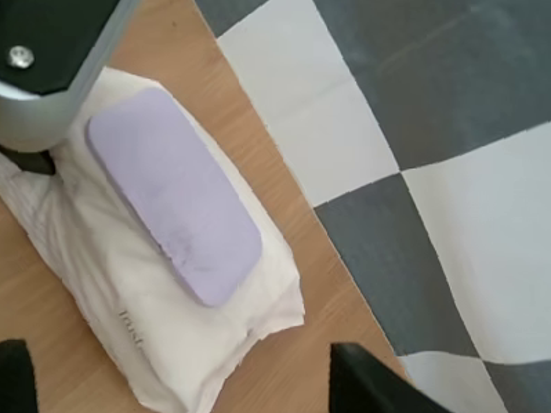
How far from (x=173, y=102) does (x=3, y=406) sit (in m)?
0.213

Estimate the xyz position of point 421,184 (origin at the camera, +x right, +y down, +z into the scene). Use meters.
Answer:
(0.104, -0.016, 0.389)

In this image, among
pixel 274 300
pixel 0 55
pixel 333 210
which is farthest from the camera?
pixel 333 210

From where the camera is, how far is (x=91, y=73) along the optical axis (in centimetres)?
15.4

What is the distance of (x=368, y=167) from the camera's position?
0.417 m

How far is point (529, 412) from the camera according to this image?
411mm

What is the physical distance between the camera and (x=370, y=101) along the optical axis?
0.392m

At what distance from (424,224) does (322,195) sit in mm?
87

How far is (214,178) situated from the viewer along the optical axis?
0.965 ft

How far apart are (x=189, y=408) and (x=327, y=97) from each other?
24.4 centimetres

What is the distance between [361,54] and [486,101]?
94 mm

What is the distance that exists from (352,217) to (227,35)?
0.177 m

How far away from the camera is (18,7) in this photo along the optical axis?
0.475 ft

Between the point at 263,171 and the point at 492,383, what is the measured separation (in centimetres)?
24.4

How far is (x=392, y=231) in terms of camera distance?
42.7cm

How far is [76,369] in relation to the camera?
29.4cm

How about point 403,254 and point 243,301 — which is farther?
point 403,254

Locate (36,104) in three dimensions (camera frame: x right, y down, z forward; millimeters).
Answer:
(-63, -27, 138)

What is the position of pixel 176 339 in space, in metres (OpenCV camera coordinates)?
(-0.050, 0.067, 0.267)

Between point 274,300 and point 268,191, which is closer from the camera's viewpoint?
point 274,300

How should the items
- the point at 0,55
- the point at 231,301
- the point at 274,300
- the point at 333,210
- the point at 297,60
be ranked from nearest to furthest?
the point at 0,55 < the point at 231,301 < the point at 274,300 < the point at 297,60 < the point at 333,210

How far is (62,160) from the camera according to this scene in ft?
0.832

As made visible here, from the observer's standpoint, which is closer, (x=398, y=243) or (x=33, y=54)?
(x=33, y=54)
